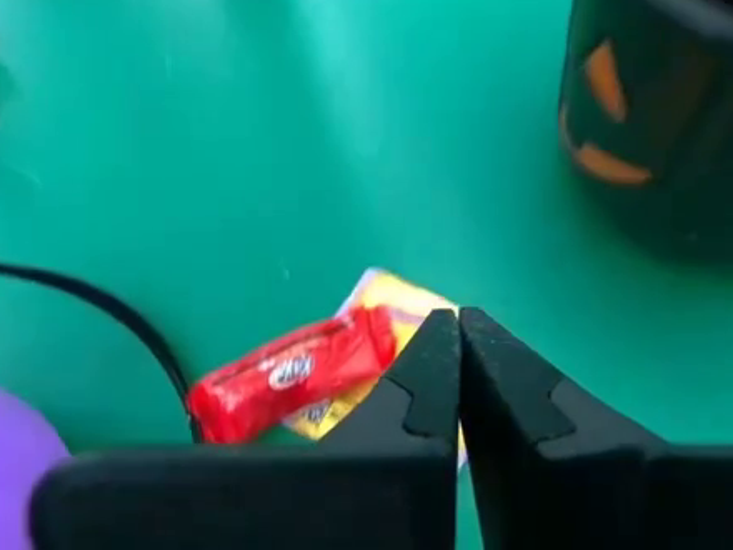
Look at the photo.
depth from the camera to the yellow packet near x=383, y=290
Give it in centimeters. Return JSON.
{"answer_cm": 25.3}
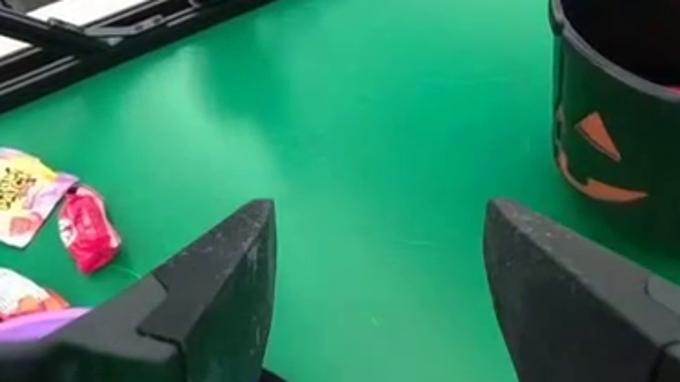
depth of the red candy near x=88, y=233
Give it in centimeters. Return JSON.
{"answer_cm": 41.1}
